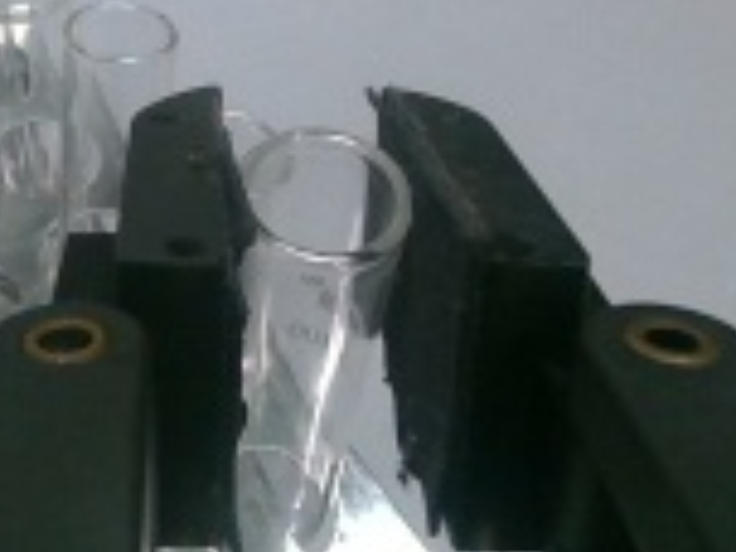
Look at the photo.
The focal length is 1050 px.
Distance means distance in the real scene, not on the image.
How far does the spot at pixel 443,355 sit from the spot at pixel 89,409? It comes to 0.032m.
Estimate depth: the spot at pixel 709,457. I'd say 0.068m.
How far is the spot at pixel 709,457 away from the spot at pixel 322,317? Approximately 0.034m.
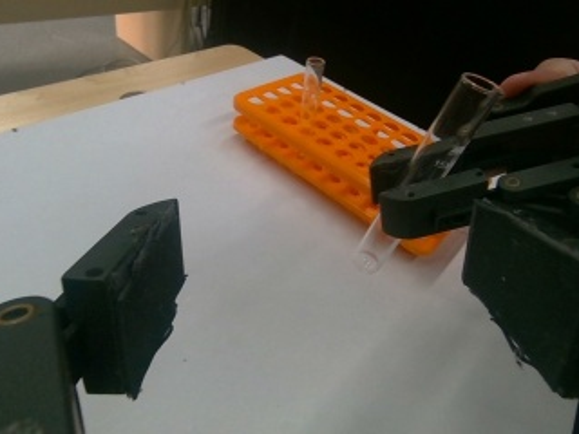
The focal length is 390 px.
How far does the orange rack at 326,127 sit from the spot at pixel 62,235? It comes to 0.251m.
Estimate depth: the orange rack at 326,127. I'd say 0.389m.
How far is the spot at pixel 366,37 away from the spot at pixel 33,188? Approximately 1.086m.
